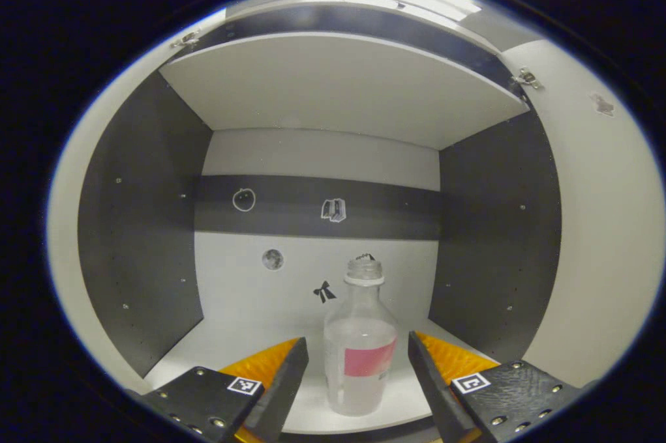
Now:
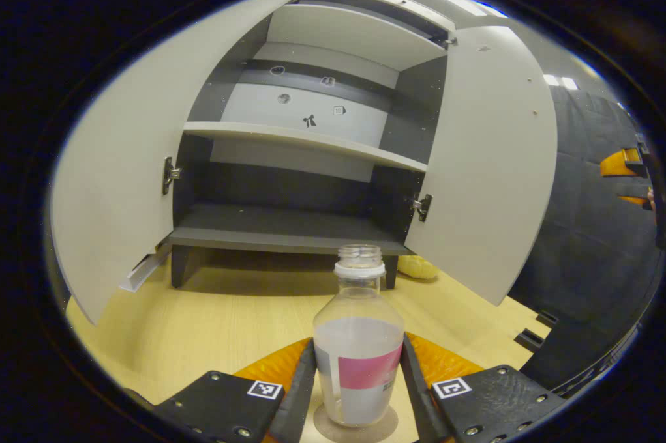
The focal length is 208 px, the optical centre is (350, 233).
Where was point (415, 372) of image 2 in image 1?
on the gripper
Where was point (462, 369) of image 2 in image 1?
on the gripper
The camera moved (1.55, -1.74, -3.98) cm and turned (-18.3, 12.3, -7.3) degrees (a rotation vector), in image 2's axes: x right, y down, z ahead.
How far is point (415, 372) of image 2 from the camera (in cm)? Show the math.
Match in image 1: it moves with the camera, so can't triangulate
Depth ≈ 9.3 cm
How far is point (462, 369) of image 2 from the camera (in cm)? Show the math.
Match in image 1: it moves with the camera, so can't triangulate
Depth ≈ 8.5 cm
